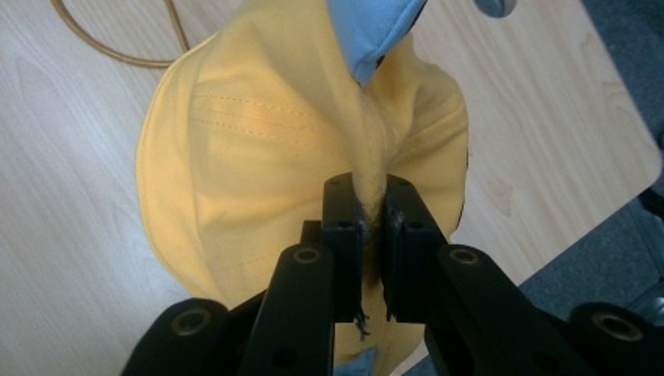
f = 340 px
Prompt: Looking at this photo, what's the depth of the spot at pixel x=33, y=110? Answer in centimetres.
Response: 25.1 cm

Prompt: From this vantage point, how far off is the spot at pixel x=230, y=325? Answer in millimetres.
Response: 61 mm

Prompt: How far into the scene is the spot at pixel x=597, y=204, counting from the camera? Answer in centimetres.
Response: 34.1 cm

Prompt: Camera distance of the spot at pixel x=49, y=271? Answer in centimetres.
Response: 25.0 cm

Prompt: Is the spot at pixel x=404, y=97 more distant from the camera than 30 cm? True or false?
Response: False

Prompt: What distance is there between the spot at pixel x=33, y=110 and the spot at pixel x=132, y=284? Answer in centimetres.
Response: 14.9 cm

